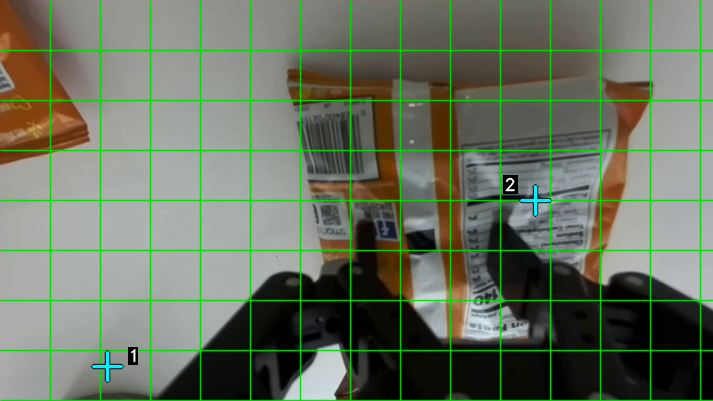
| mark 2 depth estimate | 15.8 centimeters. |
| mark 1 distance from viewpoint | 25.4 centimeters. |
